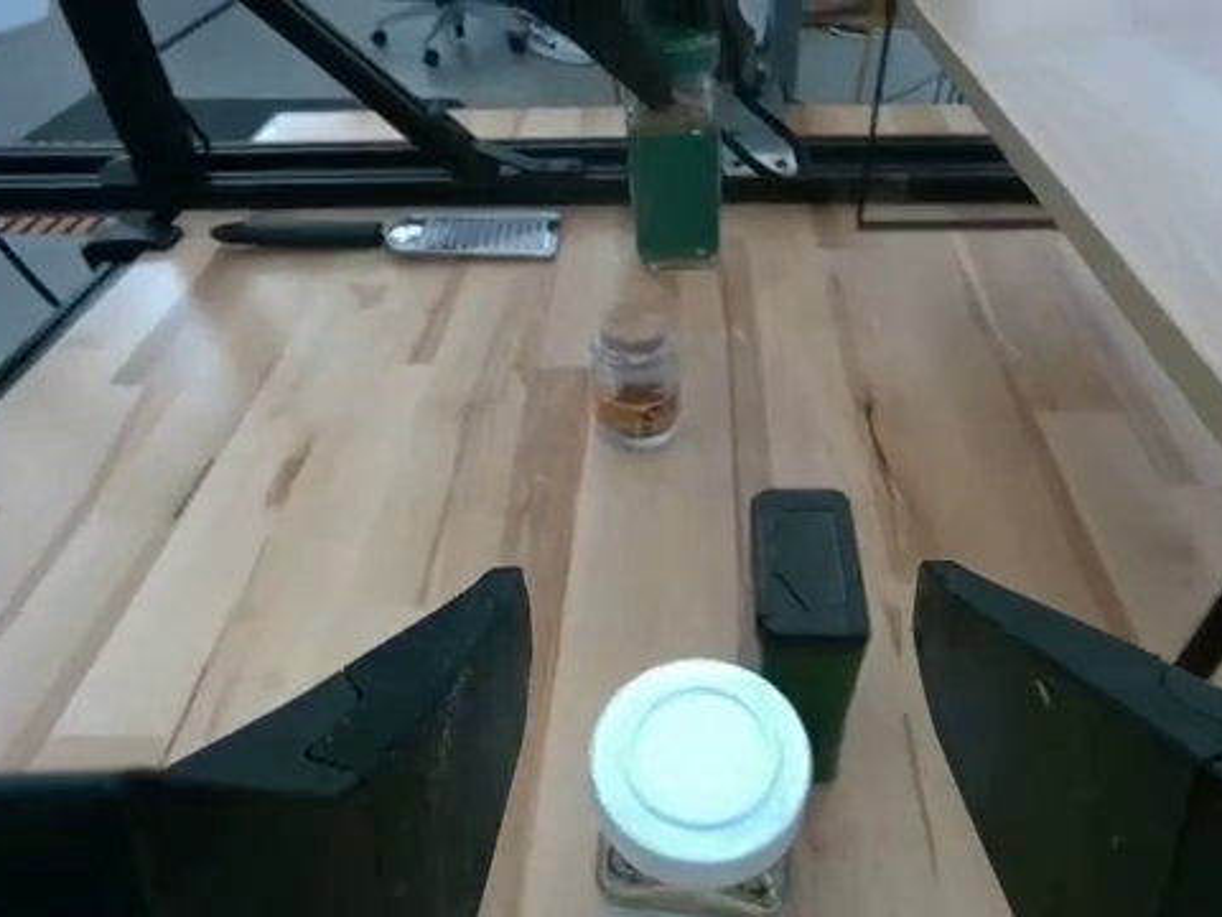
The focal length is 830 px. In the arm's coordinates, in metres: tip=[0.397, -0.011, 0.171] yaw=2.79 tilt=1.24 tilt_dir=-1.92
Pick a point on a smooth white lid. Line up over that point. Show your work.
Smooth white lid: at (701, 747)
Where the gripper would land: (713, 848)
Gap right in the picture ≈ -0.002 m
Gap up in the picture ≈ 0.019 m
Picture right, in the arm's axes = (cos(yaw), sin(yaw)) = (cos(2.79), sin(2.79)) = (-0.939, 0.344)
Picture up, in the arm's axes = (-sin(yaw), cos(yaw)) = (-0.344, -0.939)
Move = gap right × picture right + gap up × picture up = -0.002 × (-0.939, 0.344) + 0.019 × (-0.344, -0.939) = (-0.005, -0.019) m
Target = tip + move = (0.397, -0.011) + (-0.005, -0.019) = (0.392, -0.030) m
Length of the move = √((-0.005)² + (-0.019)²) = 0.01965 m
Lined up already (within 0.02 m)? 0.01965 < 0.02, so yes
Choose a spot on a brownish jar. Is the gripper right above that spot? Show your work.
Brownish jar: at (637, 385)
Where the gripper would land: (713, 848)
Gap right in the picture ≈ -0.020 m
Gap up in the picture ≈ 0.237 m
Picture right, in the arm's axes = (cos(yaw), sin(yaw)) = (cos(2.79), sin(2.79)) = (-0.939, 0.344)
Picture up, in the arm's axes = (-sin(yaw), cos(yaw)) = (-0.344, -0.939)
Move = gap right × picture right + gap up × picture up = -0.020 × (-0.939, 0.344) + 0.237 × (-0.344, -0.939) = (-0.063, -0.229) m
Target = tip + move = (0.397, -0.011) + (-0.063, -0.229) = (0.334, -0.240) m
Length of the move = √((-0.063)² + (-0.229)²) = 0.238 m
Lined up (within 0.02 m)? 0.238 ≥ 0.02, so no
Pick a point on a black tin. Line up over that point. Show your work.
Black tin: at (808, 594)
Where the gripper would land: (713, 848)
Gap right in the picture ≈ 0.031 m
Gap up in the picture ≈ 0.081 m
Picture right, in the arm's axes = (cos(yaw), sin(yaw)) = (cos(2.79), sin(2.79)) = (-0.939, 0.344)
Picture up, in the arm's axes = (-sin(yaw), cos(yaw)) = (-0.344, -0.939)
Move = gap right × picture right + gap up × picture up = 0.031 × (-0.939, 0.344) + 0.081 × (-0.344, -0.939) = (-0.057, -0.065) m
Target = tip + move = (0.397, -0.011) + (-0.057, -0.065) = (0.340, -0.076) m
Length of the move = √((-0.057)² + (-0.065)²) = 0.086 m
Lined up already (within 0.02 m)? 0.086 ≥ 0.02, so no
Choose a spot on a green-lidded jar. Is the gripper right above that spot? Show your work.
Green-lidded jar: at (678, 177)
Where the gripper would land: (713, 848)
Gap right in the picture ≈ -0.001 m
Gap up in the picture ≈ 0.319 m
Picture right, in the arm's axes = (cos(yaw), sin(yaw)) = (cos(2.79), sin(2.79)) = (-0.939, 0.344)
Picture up, in the arm's axes = (-sin(yaw), cos(yaw)) = (-0.344, -0.939)
Move = gap right × picture right + gap up × picture up = -0.001 × (-0.939, 0.344) + 0.319 × (-0.344, -0.939) = (-0.109, -0.300) m
Target = tip + move = (0.397, -0.011) + (-0.109, -0.300) = (0.288, -0.311) m
Length of the move = √((-0.109)² + (-0.300)²) = 0.319 m
Lined up (within 0.02 m)? 0.319 ≥ 0.02, so no
